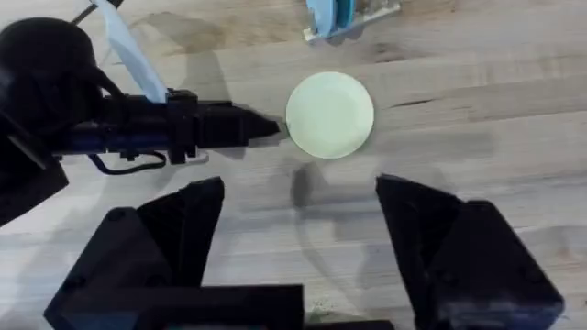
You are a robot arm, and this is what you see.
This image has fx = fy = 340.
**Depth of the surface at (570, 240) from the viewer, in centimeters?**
41.7 cm.

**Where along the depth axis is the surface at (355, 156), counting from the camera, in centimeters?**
44.3 cm.

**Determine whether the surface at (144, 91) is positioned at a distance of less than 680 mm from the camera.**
Yes.

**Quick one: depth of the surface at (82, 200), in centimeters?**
47.6 cm.

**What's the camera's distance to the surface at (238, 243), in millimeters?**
455 mm.

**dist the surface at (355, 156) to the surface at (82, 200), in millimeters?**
389 mm.

